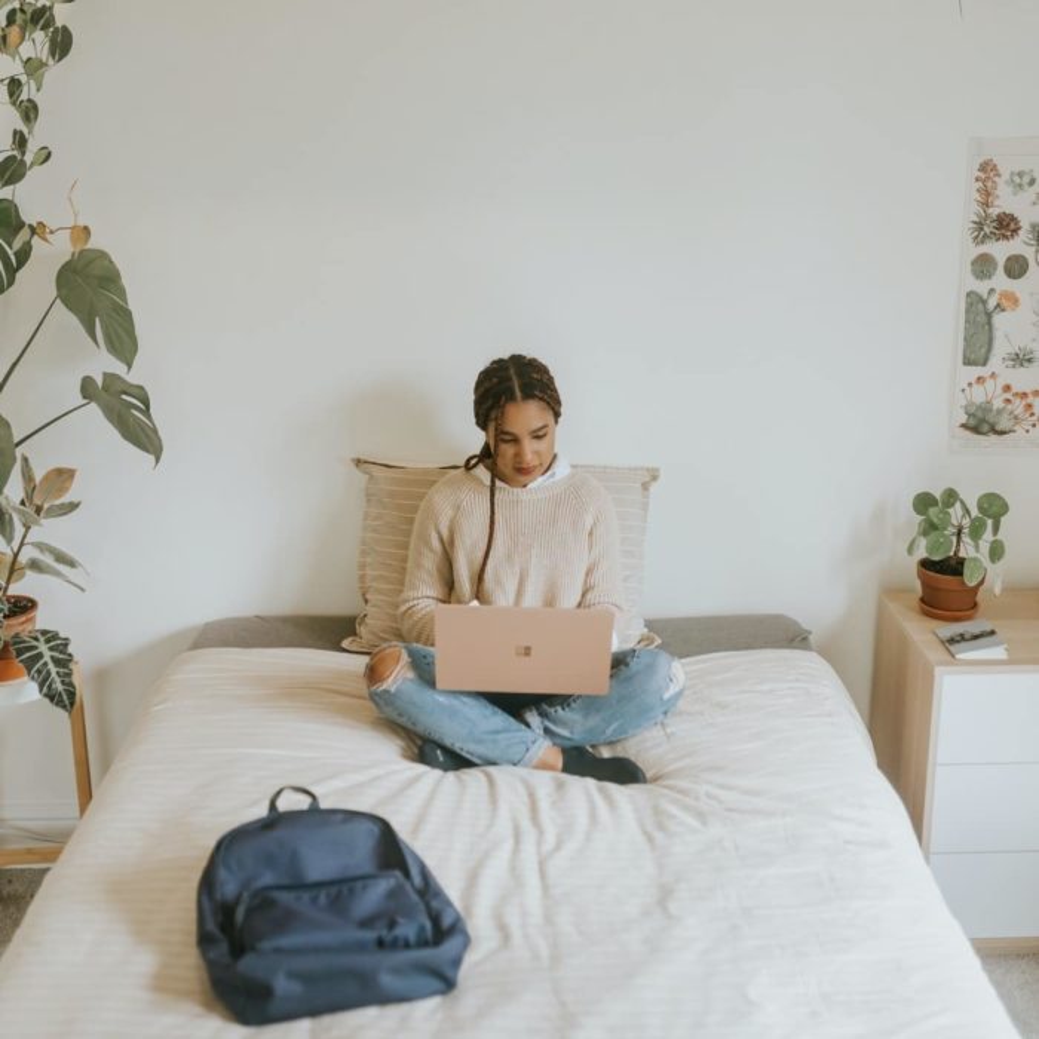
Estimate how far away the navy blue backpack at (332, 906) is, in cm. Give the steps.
Endpoints: (195, 919), (463, 919)
True span ≈ 30.5 cm
Span in the image = 463 - 195 = 268 px
Focal length ≈ 1130 px
Depth = focal length × true span / span in the image = 1130 × 30.5 / 268 = 128.6 cm
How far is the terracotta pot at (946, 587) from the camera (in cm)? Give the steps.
Endpoints: (917, 578), (984, 578)
True span ≈ 13.2 cm
Span in the image = 984 - 917 = 67 px
Depth = focal length × true span / span in the image = 1130 × 13.2 / 67 = 222.6 cm
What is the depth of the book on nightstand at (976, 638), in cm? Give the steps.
Endpoints: (939, 642), (1004, 641)
True span ≈ 11.9 cm
Span in the image = √((1004 - 939)² + (642 - 641)²) = 65 px
Depth = focal length × true span / span in the image = 1130 × 11.9 / 65 = 206.9 cm
